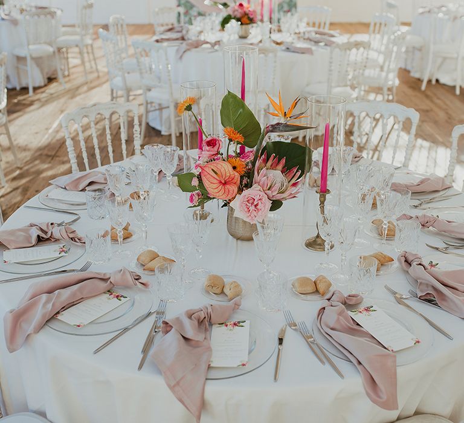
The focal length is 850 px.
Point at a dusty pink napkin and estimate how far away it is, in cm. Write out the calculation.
Pixel: (60, 300)
Edges: (4, 326), (127, 269)
Size in the image = sqrt((127 - 4)**2 + (326 - 269)**2) = 136 px
Real size ~ 37.6 cm
Distance = focal length * real size / size in the image = 850 * 37.6 / 136 = 235.0 cm
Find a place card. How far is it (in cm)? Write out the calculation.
Pixel: (92, 309)
Edges: (59, 319), (128, 297)
Size in the image = sqrt((128 - 59)**2 + (319 - 297)**2) = 72 px
Real size ~ 20.2 cm
Distance = focal length * real size / size in the image = 850 * 20.2 / 72 = 238.5 cm
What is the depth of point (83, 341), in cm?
224.2
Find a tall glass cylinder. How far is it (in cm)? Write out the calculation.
Pixel: (201, 112)
Edges: (189, 170), (203, 81)
Size in the image = sqrt((203 - 189)**2 + (170 - 81)**2) = 90 px
Real size ~ 29.8 cm
Distance = focal length * real size / size in the image = 850 * 29.8 / 90 = 281.4 cm
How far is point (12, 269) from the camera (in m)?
2.549
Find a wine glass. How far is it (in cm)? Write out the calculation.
Pixel: (328, 235)
Edges: (325, 275), (330, 205)
Size in the image = sqrt((330 - 325)**2 + (275 - 205)**2) = 70 px
Real size ~ 20.8 cm
Distance = focal length * real size / size in the image = 850 * 20.8 / 70 = 252.6 cm
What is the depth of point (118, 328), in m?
2.286
